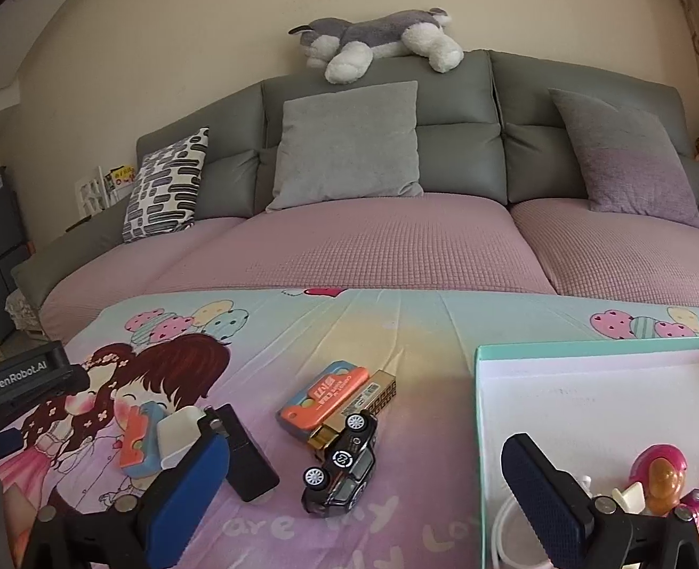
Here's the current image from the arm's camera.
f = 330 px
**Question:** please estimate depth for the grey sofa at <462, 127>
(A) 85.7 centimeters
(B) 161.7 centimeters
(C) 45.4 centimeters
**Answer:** (A)

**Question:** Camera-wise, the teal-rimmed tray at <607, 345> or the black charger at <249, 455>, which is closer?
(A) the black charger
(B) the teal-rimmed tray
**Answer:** (A)

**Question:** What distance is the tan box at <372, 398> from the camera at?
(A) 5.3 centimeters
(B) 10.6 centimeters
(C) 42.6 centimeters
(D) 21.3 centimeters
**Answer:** (D)

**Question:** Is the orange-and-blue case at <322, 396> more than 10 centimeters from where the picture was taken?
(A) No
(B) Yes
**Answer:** (B)

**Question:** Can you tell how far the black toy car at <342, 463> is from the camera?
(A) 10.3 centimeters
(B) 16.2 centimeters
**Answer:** (B)

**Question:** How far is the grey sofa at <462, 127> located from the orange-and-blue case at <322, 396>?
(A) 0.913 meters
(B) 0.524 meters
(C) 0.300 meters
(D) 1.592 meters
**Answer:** (A)

